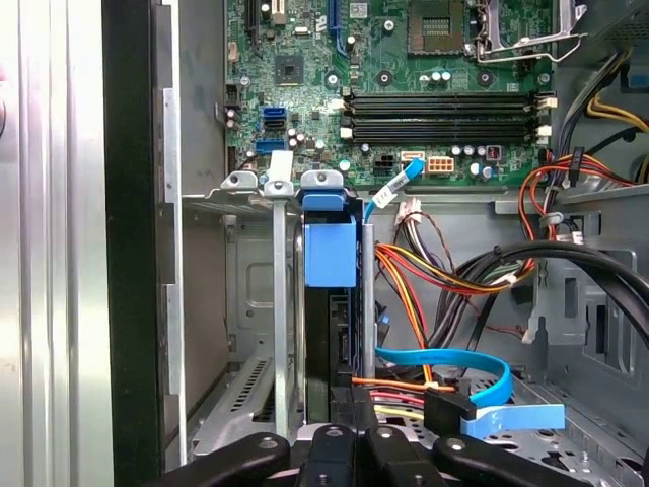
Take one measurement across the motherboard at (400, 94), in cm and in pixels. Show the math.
Real size ≈ 23.2 cm
Edges: (226, 94), (546, 94)
Apparent size = 546 - 226 = 320 px
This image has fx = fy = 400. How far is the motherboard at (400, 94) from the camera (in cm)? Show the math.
Depth = focal length × real size / apparent size = 400 × 23.2 / 320 = 29.0 cm
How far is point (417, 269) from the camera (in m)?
0.247
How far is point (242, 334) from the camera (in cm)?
32.3
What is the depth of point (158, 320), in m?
0.154
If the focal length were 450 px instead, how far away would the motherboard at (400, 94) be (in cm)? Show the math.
Depth = focal length × real size / apparent size = 450 × 23.2 / 320 = 32.6 cm
